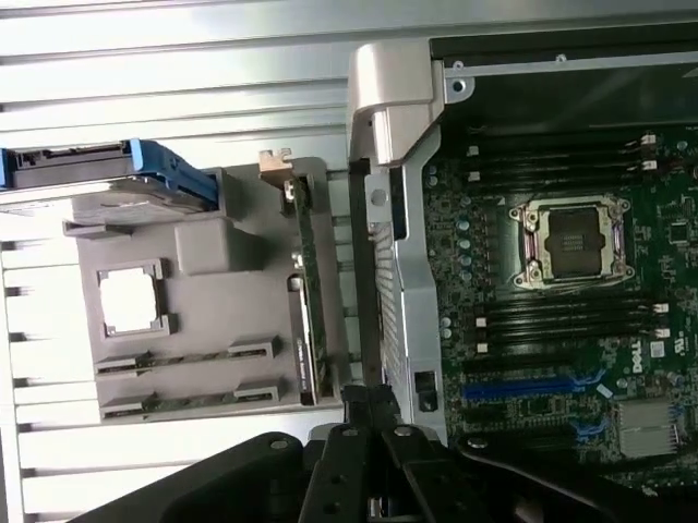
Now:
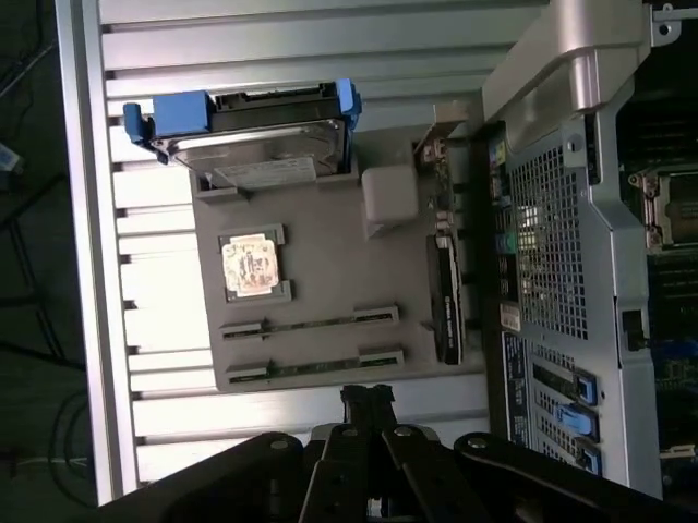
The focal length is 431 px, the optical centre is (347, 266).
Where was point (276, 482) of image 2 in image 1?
on the gripper
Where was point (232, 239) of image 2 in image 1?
[111, 273]
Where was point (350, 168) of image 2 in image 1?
[218, 205]
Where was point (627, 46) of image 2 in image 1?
[419, 103]
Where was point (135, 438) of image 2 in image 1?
[22, 470]
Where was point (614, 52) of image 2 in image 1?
[406, 109]
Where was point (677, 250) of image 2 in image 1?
[560, 284]
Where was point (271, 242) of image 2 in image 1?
[148, 277]
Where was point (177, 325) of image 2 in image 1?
[63, 357]
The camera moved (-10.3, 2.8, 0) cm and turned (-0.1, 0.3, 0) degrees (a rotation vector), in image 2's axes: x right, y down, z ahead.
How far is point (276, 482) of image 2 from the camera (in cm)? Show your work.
In image 1: it moves with the camera, so can't triangulate
Depth by eye ~ 9.4 cm
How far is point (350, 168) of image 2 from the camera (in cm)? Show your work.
In image 1: (218, 205)
Lens distortion: small
Corrected for the turn = (218, 205) rotated by (0.1, -0.3, 0) degrees = (216, 204)
Parallax in x = 216 - 350 = -134 px
Pixels from centre = 216 - 347 = -131 px
Depth = (focal length * move right - pixels from centre * move ahead) / parallax = (431 * (-10.3) - (-131) * 0) / (-134) = (-4439.3 - 0) / (-134) = -4439.3 / (-134) = 33.1 cm
